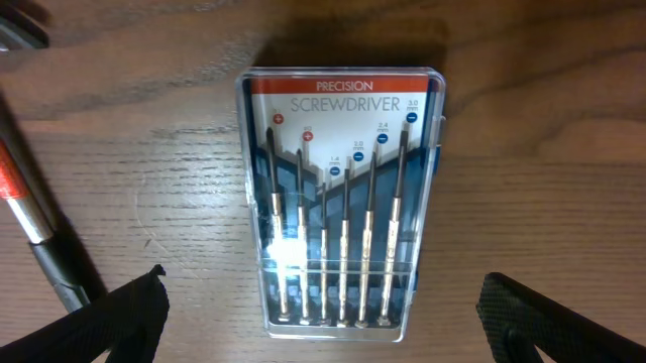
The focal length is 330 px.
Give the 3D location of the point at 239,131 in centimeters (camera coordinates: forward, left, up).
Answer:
(12.2, 3.0, 1.8)

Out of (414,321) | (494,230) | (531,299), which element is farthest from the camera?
(414,321)

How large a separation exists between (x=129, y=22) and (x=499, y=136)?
14.6cm

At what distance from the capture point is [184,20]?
0.12 metres

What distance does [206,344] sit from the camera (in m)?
0.20

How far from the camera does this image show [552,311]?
0.227 ft

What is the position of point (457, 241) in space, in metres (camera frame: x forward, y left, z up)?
(0.155, -0.065, -0.029)

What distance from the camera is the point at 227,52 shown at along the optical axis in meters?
0.12

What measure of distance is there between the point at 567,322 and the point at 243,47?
0.400 feet

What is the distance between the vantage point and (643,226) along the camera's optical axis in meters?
0.15

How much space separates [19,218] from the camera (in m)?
0.14

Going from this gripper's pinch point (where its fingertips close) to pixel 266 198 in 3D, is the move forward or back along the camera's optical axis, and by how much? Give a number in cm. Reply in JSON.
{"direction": "forward", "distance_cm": 4.2}

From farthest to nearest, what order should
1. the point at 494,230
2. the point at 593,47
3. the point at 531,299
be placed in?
the point at 494,230
the point at 593,47
the point at 531,299

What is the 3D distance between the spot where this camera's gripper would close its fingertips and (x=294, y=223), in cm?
5.2

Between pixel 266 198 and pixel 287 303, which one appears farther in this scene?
pixel 287 303

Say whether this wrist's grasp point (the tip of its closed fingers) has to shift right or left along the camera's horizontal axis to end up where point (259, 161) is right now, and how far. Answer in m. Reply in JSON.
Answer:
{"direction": "left", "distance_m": 0.024}

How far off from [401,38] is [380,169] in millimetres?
50

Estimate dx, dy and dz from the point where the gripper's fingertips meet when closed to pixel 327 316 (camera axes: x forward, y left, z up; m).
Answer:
(0.073, -0.004, -0.035)

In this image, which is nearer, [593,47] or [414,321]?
[593,47]

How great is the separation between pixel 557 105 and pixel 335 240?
10.3 cm

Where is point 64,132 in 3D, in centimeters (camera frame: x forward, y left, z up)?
(13.7, 10.8, 2.0)

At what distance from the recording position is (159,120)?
0.13 m

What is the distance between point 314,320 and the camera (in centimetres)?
16.8

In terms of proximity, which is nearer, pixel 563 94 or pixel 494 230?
pixel 563 94

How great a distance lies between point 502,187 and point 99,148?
17.4 centimetres

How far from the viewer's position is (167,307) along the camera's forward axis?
0.325 ft

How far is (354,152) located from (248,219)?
0.197ft
